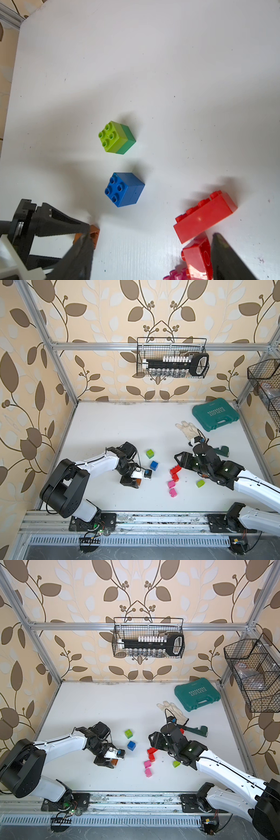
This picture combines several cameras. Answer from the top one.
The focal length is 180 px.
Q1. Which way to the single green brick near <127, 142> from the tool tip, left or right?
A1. left

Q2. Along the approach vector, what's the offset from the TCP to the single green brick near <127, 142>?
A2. 181 mm

